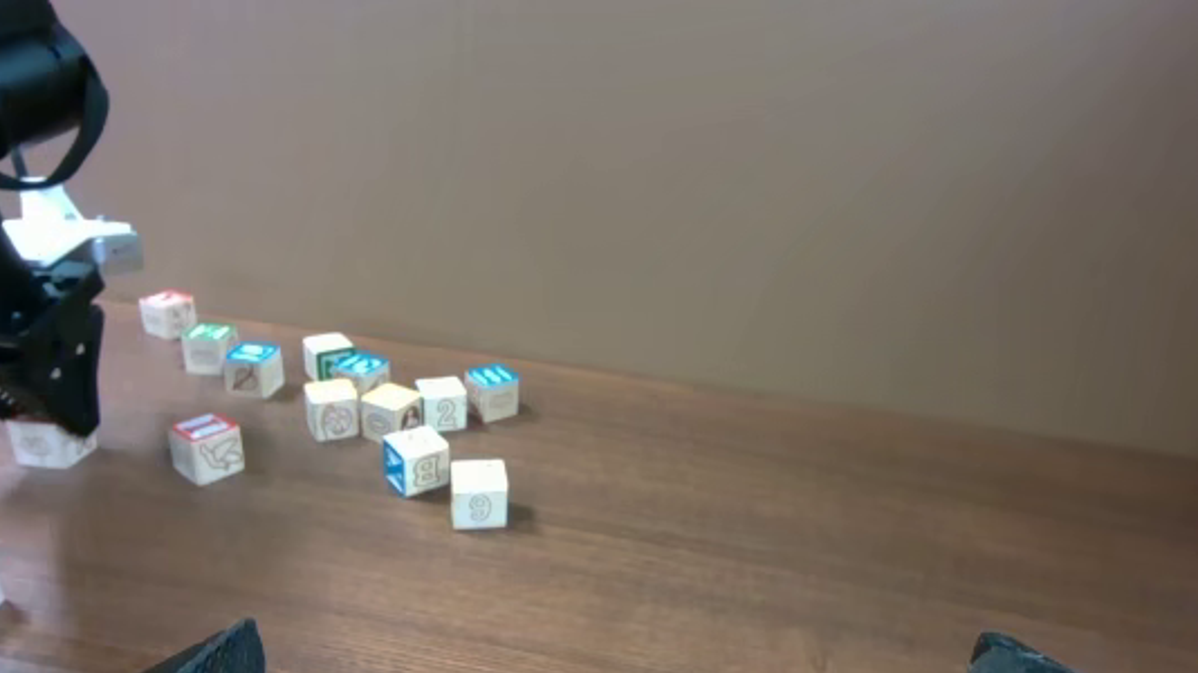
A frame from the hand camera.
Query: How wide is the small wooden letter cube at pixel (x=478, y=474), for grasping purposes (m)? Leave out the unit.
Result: 0.031
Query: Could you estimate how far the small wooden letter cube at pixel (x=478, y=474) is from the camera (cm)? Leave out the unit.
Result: 41.7
